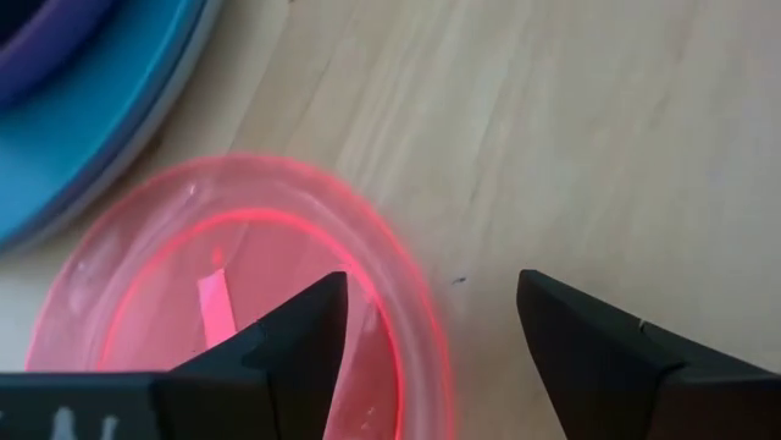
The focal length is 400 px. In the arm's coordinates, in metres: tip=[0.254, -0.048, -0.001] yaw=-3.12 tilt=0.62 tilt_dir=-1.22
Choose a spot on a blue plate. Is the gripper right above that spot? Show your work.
Blue plate: pixel (66, 128)
Going straight down, the gripper lands at: (437, 296)
Gap right in the image: about -0.149 m
Gap up in the image: about 0.069 m
Image right, in the arm's axes = (cos(yaw), sin(yaw)) = (cos(-3.12), sin(-3.12)) = (-1.000, -0.022)
Image up, in the arm's axes = (-sin(yaw), cos(yaw)) = (0.022, -1.000)
Move = gap right * image right + gap up * image up = -0.149 * (-1.000, -0.022) + 0.069 * (0.022, -1.000) = (0.151, -0.066) m
Goal = tip + move = (0.254, -0.048) + (0.151, -0.066) = (0.405, -0.114) m
Distance to move = sqrt(0.151^2 + (-0.066)^2) = 0.165 m
Lined up (within 0.02 m)? 0.165 >= 0.02, so no
